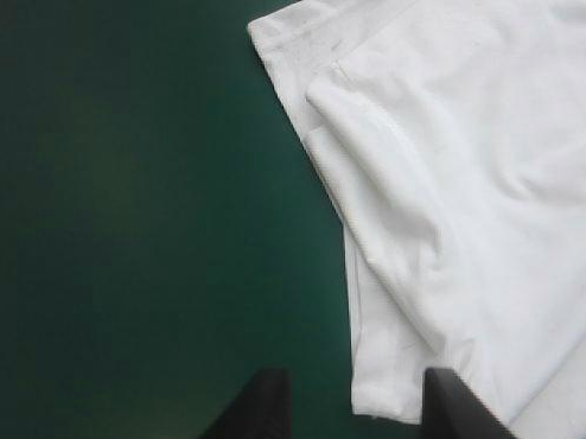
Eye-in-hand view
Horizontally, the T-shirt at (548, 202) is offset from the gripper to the right.
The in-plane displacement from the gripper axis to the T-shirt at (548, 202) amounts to 11 cm right and 2 cm down.
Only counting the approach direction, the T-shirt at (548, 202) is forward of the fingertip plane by 23 cm.
